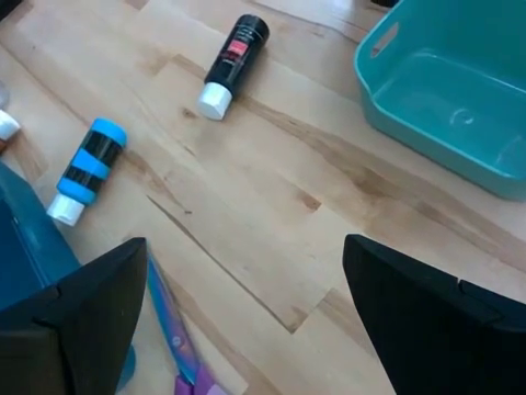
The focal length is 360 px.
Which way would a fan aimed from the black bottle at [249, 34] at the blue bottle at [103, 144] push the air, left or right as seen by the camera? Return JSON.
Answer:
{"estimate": "left"}
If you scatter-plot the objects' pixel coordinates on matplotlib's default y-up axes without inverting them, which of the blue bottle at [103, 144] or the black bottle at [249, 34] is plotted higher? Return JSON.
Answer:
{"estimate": "the blue bottle"}
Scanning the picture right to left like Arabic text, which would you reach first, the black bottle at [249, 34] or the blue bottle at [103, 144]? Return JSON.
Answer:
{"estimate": "the black bottle"}
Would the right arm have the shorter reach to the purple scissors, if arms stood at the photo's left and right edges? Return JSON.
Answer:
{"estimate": "no"}
